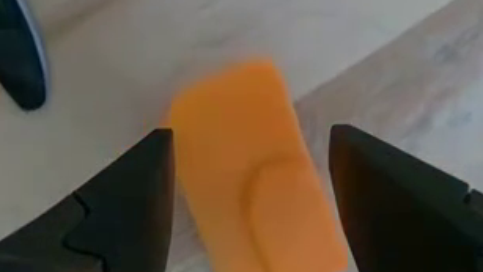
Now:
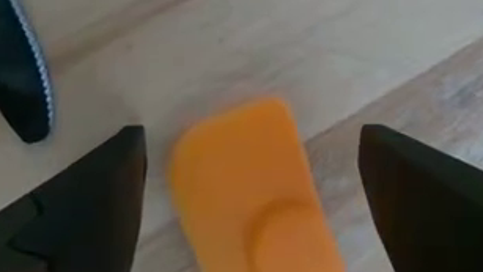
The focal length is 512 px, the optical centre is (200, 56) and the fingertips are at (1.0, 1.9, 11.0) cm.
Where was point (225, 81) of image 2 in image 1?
[213, 45]
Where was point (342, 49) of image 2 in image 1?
[325, 11]
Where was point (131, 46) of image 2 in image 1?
[120, 14]
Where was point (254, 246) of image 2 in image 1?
[249, 205]
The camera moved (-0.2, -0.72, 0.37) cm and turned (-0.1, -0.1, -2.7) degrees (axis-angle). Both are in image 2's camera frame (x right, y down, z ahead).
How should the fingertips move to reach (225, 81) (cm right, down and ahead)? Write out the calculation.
Match in image 1: (213, 45)
Lens distortion: small
Without the rotation = (213, 45) rotated by (0.1, 0.1, 2.7) degrees = (214, 45)
Disparity in y = 45 − 81 = -36 px
Pixels from centre = 45 − 56 = -11 px
Depth = (focal length × move down − pixels from centre × move ahead) / disparity = (512 × (-0.72) − (-11) × 0.37) / (-36) = (-368.64 − (-4.07)) / (-36) = -364.57 / (-36) = 10.1 cm
Right of the camera = (x − centre x) × depth / focal length = (225 − 200) × 10.1 / 512 = 0.5 cm
Down from the camera = (y − centre y) × depth / focal length = (81 − 56) × 10.1 / 512 = 0.5 cm
From the fingertips = (right, down, depth) − fingertips = (0.5, 0.5, 10.1) − (1.0, 1.9, 11.0) = (-0.5, -1.4, -0.9) cm
Between the fingers? maybe
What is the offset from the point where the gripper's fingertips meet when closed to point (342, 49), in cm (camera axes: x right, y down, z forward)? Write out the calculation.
Match in image 1: (325, 11)
Lens distortion: small
Without the rotation = (325, 11) rotated by (0.1, 0.1, 2.7) degrees = (328, 16)
Disparity in y = 16 − 49 = -33 px
Pixels from centre = 16 − 56 = -40 px
Depth = (focal length × move down − pixels from centre × move ahead) / disparity = (512 × (-0.72) − (-40) × 0.37) / (-33) = (-368.64 − (-14.8)) / (-33) = -353.84 / (-33) = 10.7 cm
Right of the camera = (x − centre x) × depth / focal length = (342 − 200) × 10.7 / 512 = 3.0 cm
Down from the camera = (y − centre y) × depth / focal length = (49 − 56) × 10.7 / 512 = -0.1 cm
From the fingertips = (right, down, depth) − fingertips = (3.0, -0.1, 10.7) − (1.0, 1.9, 11.0) = (2.0, -2.0, -0.3) cm
Between the fingers? no
